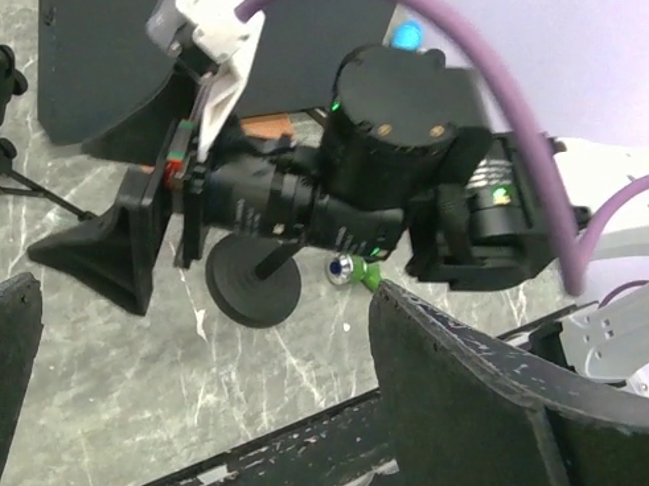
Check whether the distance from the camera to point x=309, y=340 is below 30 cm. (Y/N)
N
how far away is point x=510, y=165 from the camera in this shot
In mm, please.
around 321 mm
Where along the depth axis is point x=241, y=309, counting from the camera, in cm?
around 58.5 cm
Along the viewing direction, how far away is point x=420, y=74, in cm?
around 25.6 cm
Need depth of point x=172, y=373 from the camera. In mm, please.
around 527 mm
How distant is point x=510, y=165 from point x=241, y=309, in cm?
around 34.0 cm
